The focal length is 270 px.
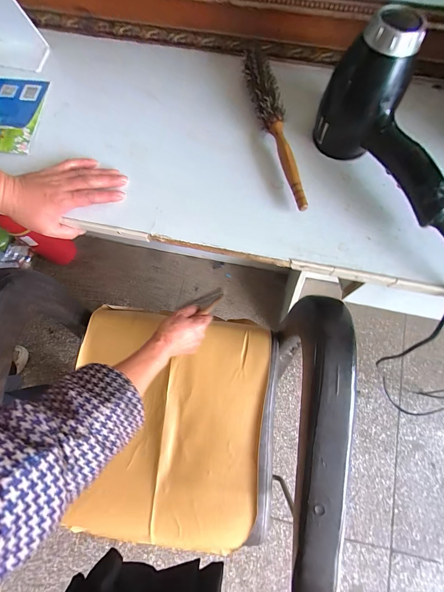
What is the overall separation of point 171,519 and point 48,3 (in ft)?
2.984

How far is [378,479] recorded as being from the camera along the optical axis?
92.1cm

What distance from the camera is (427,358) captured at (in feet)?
3.552

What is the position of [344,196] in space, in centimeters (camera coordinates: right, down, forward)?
(16.5, -13.0, 38.6)

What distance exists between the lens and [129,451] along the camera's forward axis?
0.539 m

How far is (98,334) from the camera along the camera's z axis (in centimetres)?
65.3

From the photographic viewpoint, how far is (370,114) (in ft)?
1.160

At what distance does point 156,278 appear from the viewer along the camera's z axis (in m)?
1.125

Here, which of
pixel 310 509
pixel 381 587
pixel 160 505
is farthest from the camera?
pixel 381 587

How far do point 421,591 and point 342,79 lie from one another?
141.8 cm

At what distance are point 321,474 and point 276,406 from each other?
2.185ft

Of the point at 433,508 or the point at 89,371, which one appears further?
the point at 433,508

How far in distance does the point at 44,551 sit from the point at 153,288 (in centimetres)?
98.5

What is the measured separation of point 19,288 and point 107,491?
43.1 centimetres

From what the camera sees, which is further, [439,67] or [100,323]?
[100,323]

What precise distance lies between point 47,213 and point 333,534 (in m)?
0.570

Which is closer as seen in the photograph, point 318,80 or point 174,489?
point 318,80

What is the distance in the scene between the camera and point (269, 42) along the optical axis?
0.440 m

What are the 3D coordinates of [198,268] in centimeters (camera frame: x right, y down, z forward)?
(-10.3, -10.4, 115.2)

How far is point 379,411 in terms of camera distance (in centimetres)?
99.3

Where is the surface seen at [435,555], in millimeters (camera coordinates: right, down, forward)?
(716, 881, 857)

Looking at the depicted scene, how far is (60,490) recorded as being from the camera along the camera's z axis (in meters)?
0.195

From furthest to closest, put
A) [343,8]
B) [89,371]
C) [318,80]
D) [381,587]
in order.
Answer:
[381,587] → [318,80] → [343,8] → [89,371]
